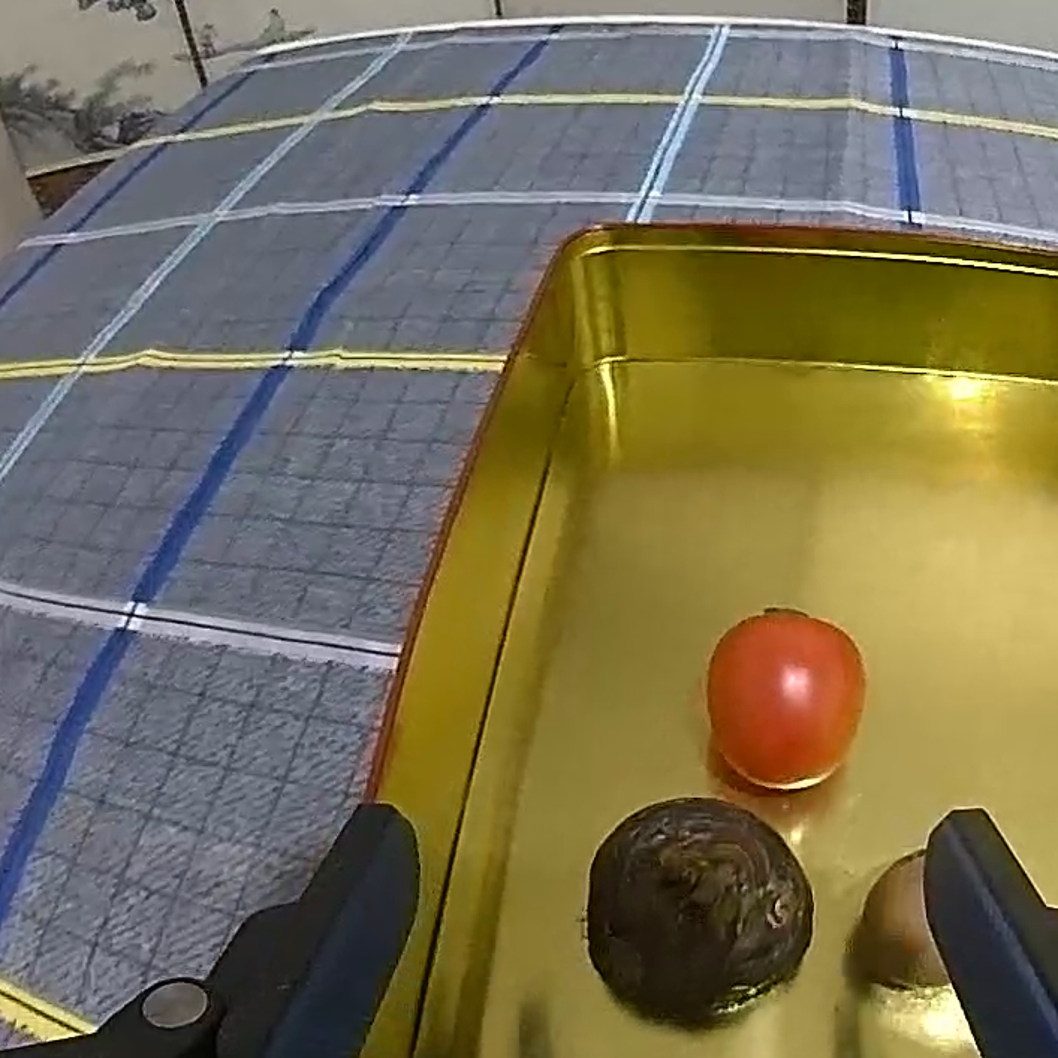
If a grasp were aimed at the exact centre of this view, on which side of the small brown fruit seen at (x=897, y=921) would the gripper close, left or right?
left
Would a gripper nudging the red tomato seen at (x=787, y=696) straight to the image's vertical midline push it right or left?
left
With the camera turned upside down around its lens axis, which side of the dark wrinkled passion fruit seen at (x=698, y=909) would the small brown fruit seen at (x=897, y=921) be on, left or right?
left
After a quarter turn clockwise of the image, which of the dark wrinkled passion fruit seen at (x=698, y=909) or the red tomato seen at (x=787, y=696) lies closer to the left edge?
the dark wrinkled passion fruit
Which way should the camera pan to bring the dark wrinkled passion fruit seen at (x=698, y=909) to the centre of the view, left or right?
right
